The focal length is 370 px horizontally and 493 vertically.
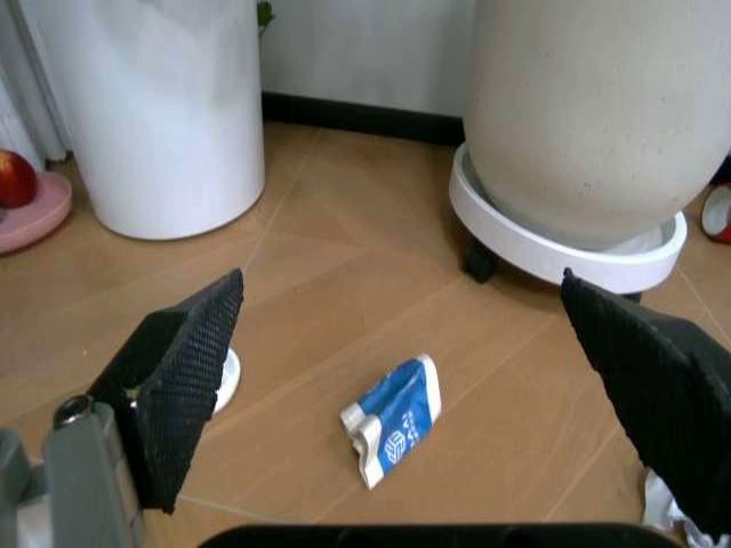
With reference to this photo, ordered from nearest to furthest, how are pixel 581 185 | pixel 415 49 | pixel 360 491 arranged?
pixel 360 491
pixel 581 185
pixel 415 49

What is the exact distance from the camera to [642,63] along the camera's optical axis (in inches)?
16.29

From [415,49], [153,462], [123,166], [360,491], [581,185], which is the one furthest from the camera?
[415,49]

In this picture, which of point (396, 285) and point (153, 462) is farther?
point (396, 285)

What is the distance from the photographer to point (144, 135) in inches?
23.13

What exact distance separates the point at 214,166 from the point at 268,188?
0.171m

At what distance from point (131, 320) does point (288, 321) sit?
234 millimetres

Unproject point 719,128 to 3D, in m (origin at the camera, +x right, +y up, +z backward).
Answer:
(0.438, 0.135, -0.444)

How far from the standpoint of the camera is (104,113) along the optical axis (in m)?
0.570

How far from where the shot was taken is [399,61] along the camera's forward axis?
96.8 centimetres

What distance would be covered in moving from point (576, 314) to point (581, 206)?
470 mm

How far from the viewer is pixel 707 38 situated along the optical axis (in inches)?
15.50

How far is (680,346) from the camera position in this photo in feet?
0.257

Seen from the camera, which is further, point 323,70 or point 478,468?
point 323,70

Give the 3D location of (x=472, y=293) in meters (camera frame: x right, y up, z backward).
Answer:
(0.190, -0.024, -0.627)

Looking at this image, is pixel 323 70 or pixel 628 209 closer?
pixel 628 209

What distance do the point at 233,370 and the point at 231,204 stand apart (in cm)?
31.5

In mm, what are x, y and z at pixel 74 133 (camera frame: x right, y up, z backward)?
(-482, 180, -614)

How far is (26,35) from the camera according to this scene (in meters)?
0.736

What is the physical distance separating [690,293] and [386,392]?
609 millimetres

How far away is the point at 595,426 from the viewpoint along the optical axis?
475 millimetres

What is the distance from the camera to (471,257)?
65.0 cm

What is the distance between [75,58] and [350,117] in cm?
63.8
